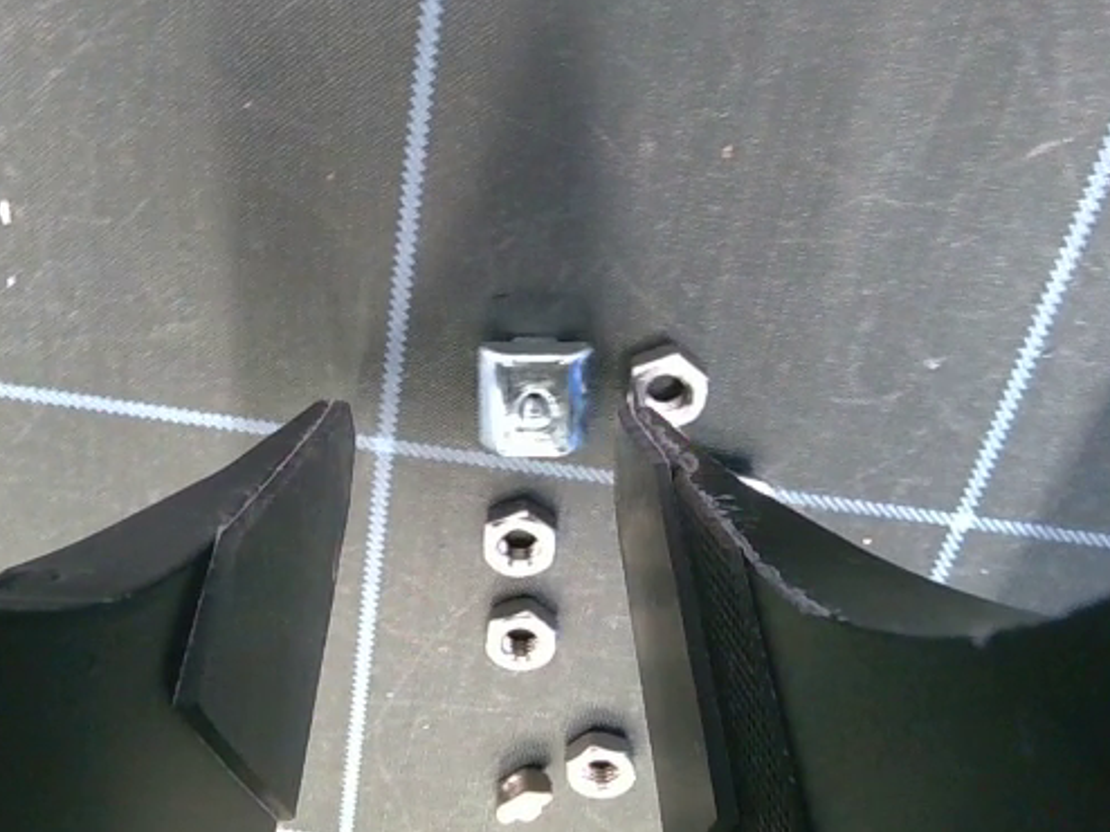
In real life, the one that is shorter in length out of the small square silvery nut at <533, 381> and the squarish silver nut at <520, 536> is the squarish silver nut.
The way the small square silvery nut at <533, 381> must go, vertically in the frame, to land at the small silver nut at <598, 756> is down.
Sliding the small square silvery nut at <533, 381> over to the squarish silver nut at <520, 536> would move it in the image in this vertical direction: down.
